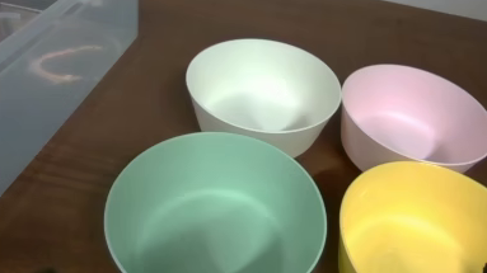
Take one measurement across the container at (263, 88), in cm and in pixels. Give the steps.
Real size ≈ 11.8 cm
Opposite edges: (189, 71), (334, 113)
Apparent size = √((334 - 189)² + (113 - 71)²) = 151 px
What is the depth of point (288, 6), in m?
0.52
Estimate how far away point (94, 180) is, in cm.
28.4
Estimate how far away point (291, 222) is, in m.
0.26
